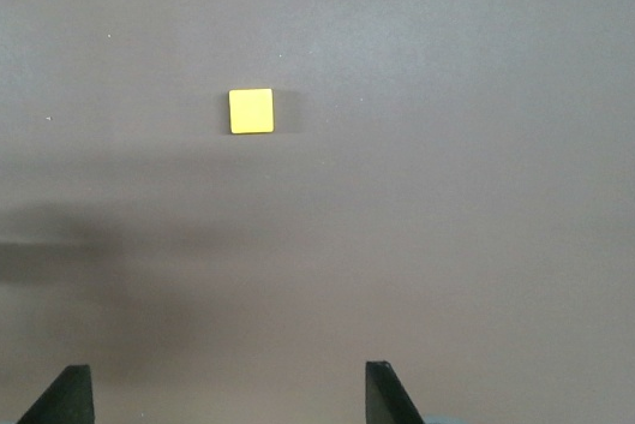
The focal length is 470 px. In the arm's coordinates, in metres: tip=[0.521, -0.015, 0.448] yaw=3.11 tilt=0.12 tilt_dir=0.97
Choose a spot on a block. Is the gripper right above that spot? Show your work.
Block: pixel (251, 111)
Going straight down, the gripper lands at: (271, 170)
Offset right in the picture: about -0.021 m
Offset up in the picture: about 0.078 m
Picture right, in the arm's axes = (cos(yaw), sin(yaw)) = (cos(3.11), sin(3.11)) = (-1.000, 0.032)
Picture up, in the arm's axes = (-sin(yaw), cos(yaw)) = (-0.032, -1.000)
Move = offset right * picture right + offset up * picture up = -0.021 * (-1.000, 0.032) + 0.078 * (-0.032, -1.000) = (0.019, -0.079) m
New position = tip + move = (0.521, -0.015) + (0.019, -0.079) = (0.540, -0.094) m
Length of the move = sqrt(0.019^2 + (-0.079)^2) = 0.081 m
Lined up (within 0.02 m)? 0.081 >= 0.02, so no
